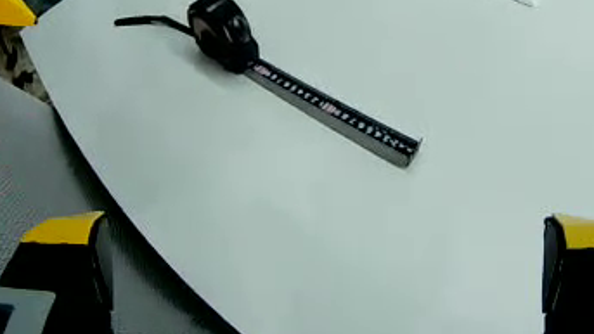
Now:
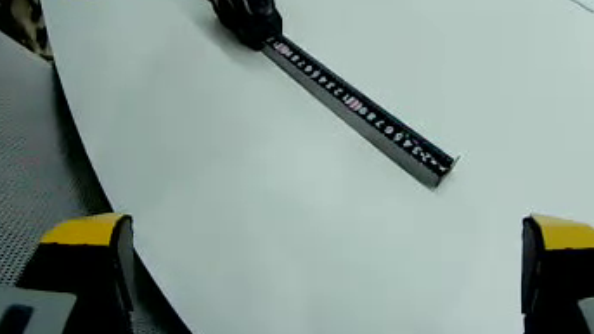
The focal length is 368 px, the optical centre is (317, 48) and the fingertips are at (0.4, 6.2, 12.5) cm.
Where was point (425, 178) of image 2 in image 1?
[397, 160]
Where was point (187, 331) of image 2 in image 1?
[218, 315]
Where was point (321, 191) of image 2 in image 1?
[311, 182]
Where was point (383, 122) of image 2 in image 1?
[355, 119]
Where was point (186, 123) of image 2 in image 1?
[187, 142]
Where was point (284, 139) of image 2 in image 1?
[271, 146]
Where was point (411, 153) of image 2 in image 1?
[382, 141]
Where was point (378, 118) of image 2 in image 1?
[351, 117]
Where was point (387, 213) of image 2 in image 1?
[369, 193]
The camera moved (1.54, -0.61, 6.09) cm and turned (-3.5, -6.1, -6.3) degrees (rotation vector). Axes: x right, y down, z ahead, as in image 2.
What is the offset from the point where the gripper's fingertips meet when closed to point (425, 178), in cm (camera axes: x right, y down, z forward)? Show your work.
In image 1: (397, 160)
Lens distortion: too large to triangulate
Depth: about 27.0 cm
Right of the camera: about 8.6 cm
Down from the camera: about 10.3 cm
From the fingertips = (right, down, depth) - fingertips = (8.6, 10.3, 27.0) - (0.4, 6.2, 12.5) = (8.2, 4.1, 14.5) cm
Between the fingers? no
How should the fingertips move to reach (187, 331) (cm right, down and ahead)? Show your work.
In image 1: (218, 315)
Lens distortion: too large to triangulate
Depth: about 20.2 cm
Right of the camera: about -9.7 cm
Down from the camera: about 21.2 cm
From the fingertips = (right, down, depth) - fingertips = (-9.7, 21.2, 20.2) - (0.4, 6.2, 12.5) = (-10.1, 15.0, 7.7) cm
Between the fingers? no
